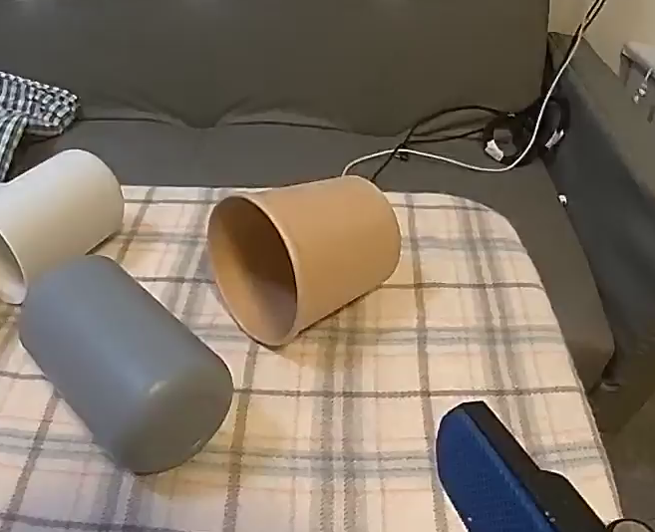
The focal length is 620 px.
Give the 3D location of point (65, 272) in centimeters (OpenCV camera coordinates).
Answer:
(-13.1, 0.4, 29.0)

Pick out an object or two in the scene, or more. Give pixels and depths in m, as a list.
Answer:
- grey cup (126, 362): 0.258 m
- brown paper cup (305, 256): 0.314 m
- plain white cup (46, 221): 0.347 m
- grey sofa (235, 2): 0.909 m

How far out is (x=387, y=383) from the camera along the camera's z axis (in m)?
0.345

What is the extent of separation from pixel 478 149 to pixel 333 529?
81.0 cm

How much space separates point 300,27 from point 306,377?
73.1 centimetres

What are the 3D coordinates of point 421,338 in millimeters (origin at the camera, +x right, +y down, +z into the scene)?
(58, 44, 374)

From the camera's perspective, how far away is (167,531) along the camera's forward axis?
0.849 feet

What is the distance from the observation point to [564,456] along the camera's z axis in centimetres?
30.9

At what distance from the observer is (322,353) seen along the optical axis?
0.359m

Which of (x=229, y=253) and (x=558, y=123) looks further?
(x=558, y=123)

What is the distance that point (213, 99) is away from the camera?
98.4 cm

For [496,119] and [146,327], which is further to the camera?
[496,119]

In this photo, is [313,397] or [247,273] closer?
[313,397]

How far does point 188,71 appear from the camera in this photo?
961 millimetres

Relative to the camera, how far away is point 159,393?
249mm

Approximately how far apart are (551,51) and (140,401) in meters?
0.949

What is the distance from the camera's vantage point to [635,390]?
2.333 ft

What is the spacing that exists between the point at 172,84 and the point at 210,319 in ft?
2.331
